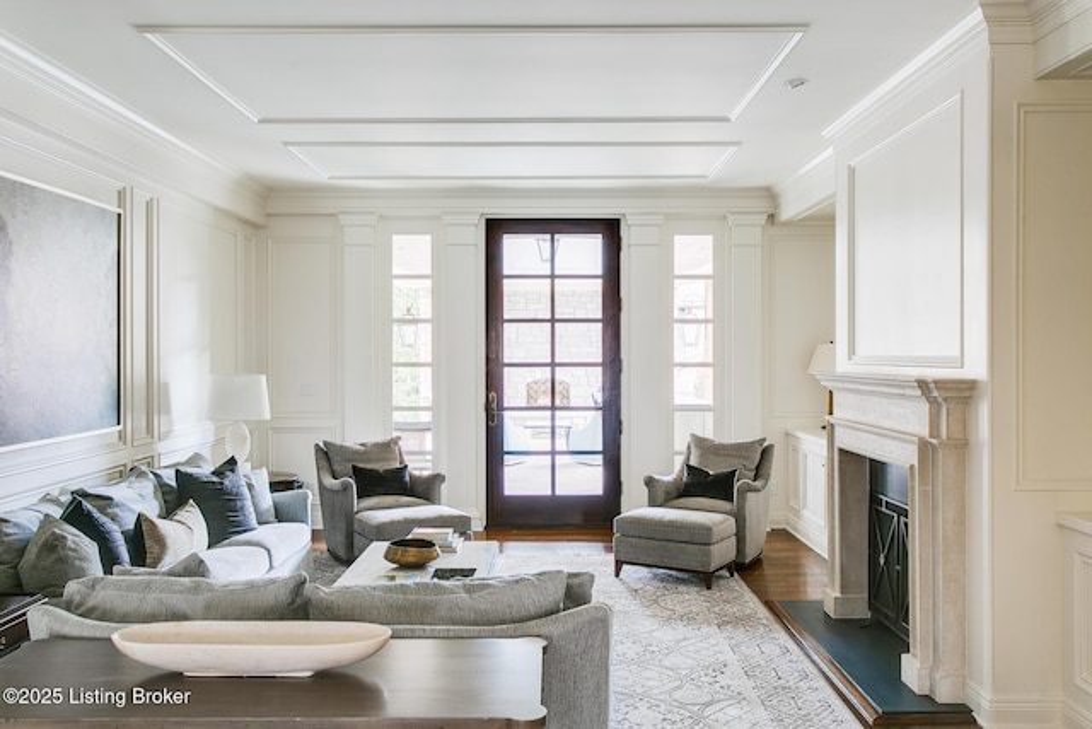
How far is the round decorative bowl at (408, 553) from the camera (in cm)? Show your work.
Edge pixels: (383, 553), (440, 553)
Actual span ~ 28.4 cm
Span in pixels = 440 - 383 = 57 px
Focal length ~ 780 px
Distance from the camera = focal length * actual span / span in pixels = 780 * 28.4 / 57 = 388.6 cm
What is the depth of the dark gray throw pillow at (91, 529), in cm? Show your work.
Edge pixels: (73, 495), (128, 565)
Actual span ~ 36.4 cm
Span in pixels = sqrt((128 - 73)**2 + (565 - 495)**2) = 89 px
Distance from the camera = focal length * actual span / span in pixels = 780 * 36.4 / 89 = 319.0 cm
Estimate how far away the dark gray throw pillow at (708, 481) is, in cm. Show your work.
Edge pixels: (683, 480), (735, 486)
Actual span ~ 36.2 cm
Span in pixels = sqrt((735 - 683)**2 + (486 - 480)**2) = 52 px
Distance from the camera = focal length * actual span / span in pixels = 780 * 36.2 / 52 = 543.0 cm
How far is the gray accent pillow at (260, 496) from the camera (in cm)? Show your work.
Edge pixels: (255, 468), (265, 524)
Actual span ~ 33.6 cm
Span in pixels = sqrt((265 - 255)**2 + (524 - 468)**2) = 57 px
Distance from the camera = focal length * actual span / span in pixels = 780 * 33.6 / 57 = 459.8 cm
